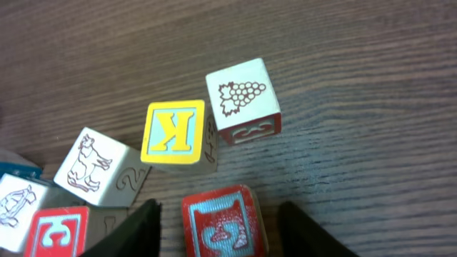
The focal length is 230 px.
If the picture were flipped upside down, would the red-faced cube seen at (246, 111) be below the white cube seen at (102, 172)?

Yes.

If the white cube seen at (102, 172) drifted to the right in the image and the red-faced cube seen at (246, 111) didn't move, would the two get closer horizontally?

Yes.

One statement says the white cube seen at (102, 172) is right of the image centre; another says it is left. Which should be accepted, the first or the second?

The second.

